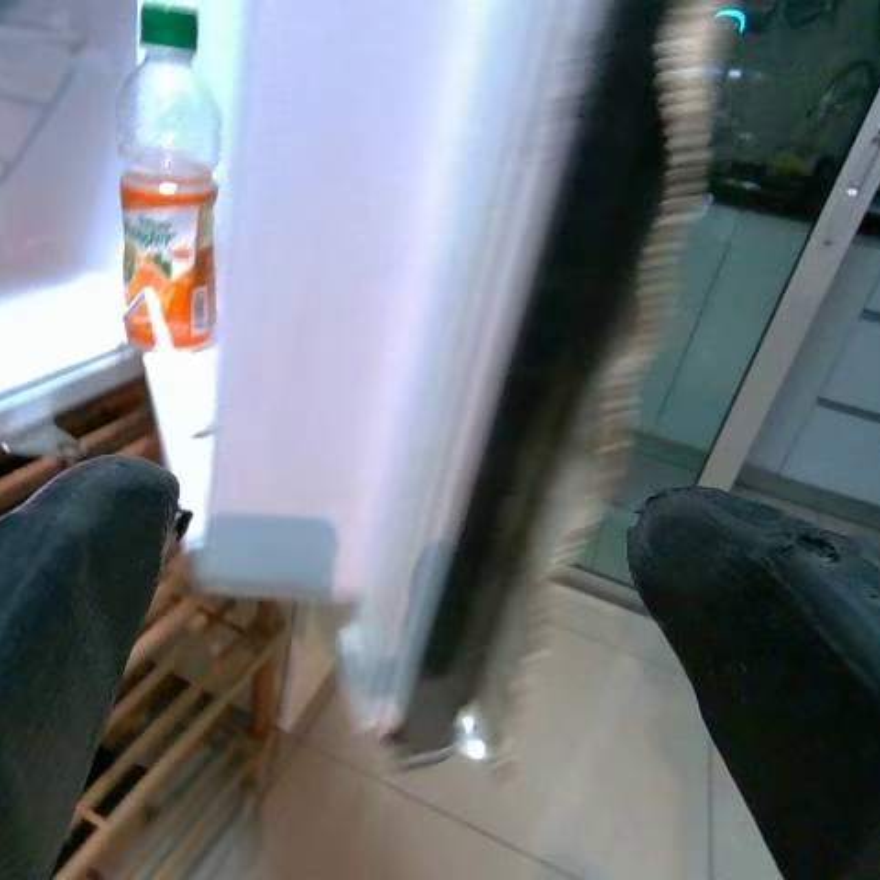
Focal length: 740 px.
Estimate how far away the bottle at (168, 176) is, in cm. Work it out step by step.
True size ≈ 4.9 cm
Edges: (123, 176), (211, 176)
Apparent size = 211 − 123 = 88 px
Distance from the camera = focal length × true size / apparent size = 740 × 4.9 / 88 = 41.2 cm
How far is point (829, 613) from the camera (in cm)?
6.7
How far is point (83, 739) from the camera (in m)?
0.076
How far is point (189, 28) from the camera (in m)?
0.380
